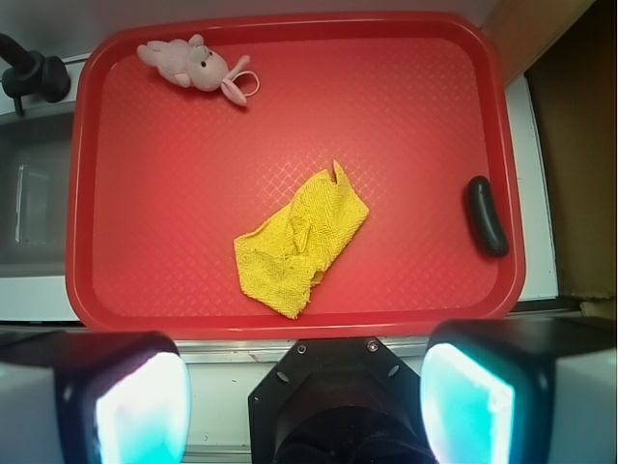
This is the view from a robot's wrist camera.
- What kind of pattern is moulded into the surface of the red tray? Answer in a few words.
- a fine diamond-like pattern
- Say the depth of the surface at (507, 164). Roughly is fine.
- 28 centimetres
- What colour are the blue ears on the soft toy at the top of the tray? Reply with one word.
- Pink
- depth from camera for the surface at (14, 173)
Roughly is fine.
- 31 centimetres
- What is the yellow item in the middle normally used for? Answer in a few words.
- wiping and cleaning surfaces
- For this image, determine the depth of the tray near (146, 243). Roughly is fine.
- 29 centimetres
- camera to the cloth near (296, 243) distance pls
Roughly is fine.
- 27 centimetres
